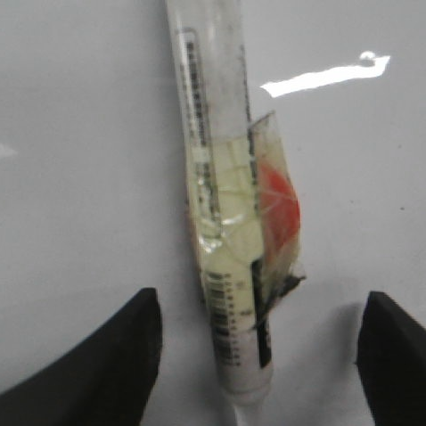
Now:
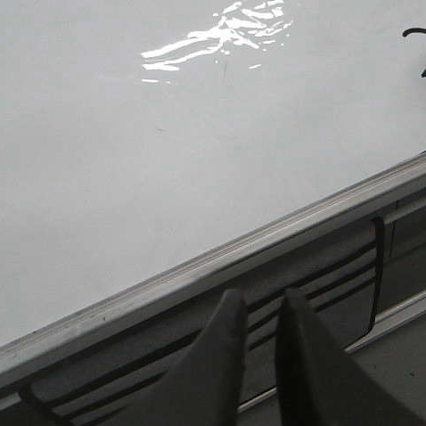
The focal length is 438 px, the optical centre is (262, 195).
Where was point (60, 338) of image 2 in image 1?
out of view
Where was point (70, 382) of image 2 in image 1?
out of view
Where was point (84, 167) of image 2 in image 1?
out of view
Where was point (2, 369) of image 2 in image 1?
out of view
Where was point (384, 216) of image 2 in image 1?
out of view
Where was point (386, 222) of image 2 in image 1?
out of view
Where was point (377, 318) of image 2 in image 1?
out of view
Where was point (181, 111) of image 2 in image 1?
out of view
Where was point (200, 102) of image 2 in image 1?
out of view
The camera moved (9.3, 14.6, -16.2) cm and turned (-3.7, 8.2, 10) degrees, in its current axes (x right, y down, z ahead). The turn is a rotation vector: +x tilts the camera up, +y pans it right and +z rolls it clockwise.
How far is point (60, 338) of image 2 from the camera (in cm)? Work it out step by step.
Match in image 1: out of view, so can't triangulate
Depth ≈ 32.9 cm
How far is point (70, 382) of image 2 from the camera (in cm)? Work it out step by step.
Match in image 1: out of view, so can't triangulate
Depth ≈ 42.9 cm
